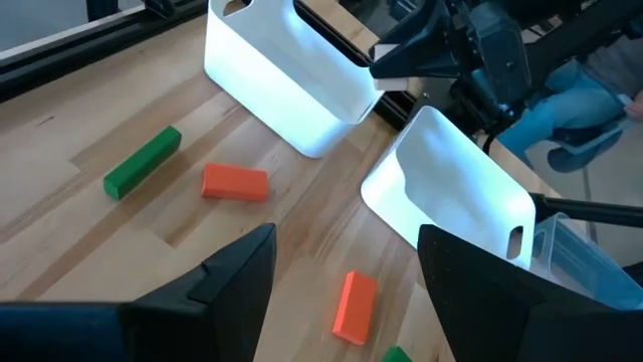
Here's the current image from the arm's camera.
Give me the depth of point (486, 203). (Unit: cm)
45.2
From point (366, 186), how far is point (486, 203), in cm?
18.9
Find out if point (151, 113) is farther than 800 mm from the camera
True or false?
false
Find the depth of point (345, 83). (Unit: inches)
17.4
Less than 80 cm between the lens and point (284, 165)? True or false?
true
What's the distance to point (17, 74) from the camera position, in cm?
27.3
